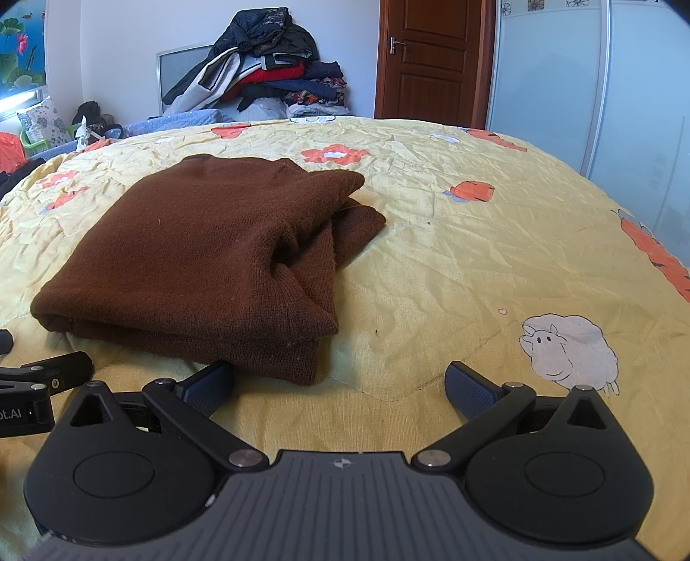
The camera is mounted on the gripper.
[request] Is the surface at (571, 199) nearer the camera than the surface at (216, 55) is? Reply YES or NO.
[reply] YES.
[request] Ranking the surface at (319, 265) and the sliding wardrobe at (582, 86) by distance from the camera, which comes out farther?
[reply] The sliding wardrobe at (582, 86).
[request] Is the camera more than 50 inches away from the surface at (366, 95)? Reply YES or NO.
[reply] YES.
